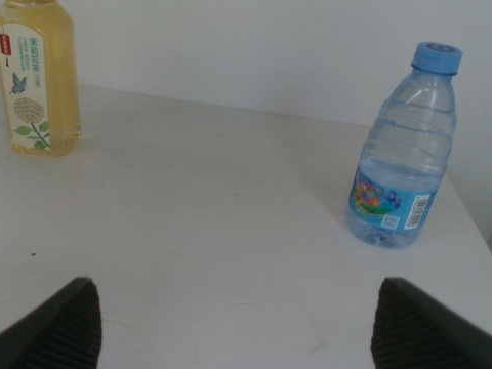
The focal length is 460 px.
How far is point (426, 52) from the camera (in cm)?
32.3
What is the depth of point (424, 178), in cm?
35.9
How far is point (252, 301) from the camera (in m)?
0.332
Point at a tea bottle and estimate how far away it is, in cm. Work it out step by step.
Position in the image: (37, 87)
Edges: (0, 80), (75, 75)
Size in pixels = √((75 - 0)² + (80 - 75)²) = 75 px
Real size ≈ 6.6 cm
Depth = focal length · real size / size in pixels = 460 · 6.6 / 75 = 40.5 cm
